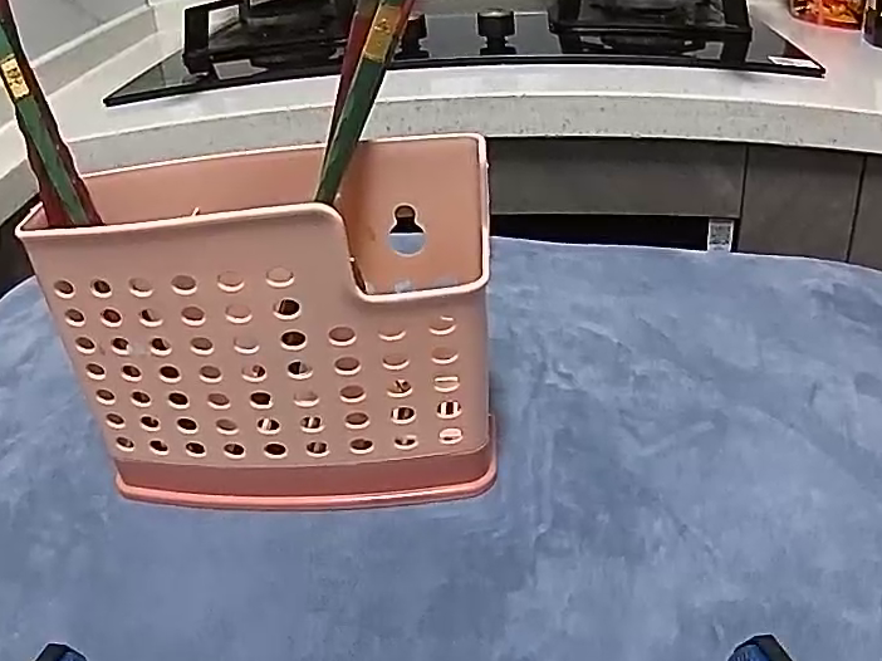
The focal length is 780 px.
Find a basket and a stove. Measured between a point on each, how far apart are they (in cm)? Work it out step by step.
Basket: at (243, 377), depth: about 30.9 cm
Stove: at (633, 19), depth: about 77.9 cm
Gap across the image: about 55.8 cm
Depth gap = 77.9 - 30.9 = 47.0 cm
Straight-line distance = sqrt(gap across the image^2 + depth gap^2) = sqrt(55.8^2 + 47.0^2) = 73.0 cm
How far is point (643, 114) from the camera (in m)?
0.61
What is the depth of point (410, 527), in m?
0.34
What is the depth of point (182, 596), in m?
0.32
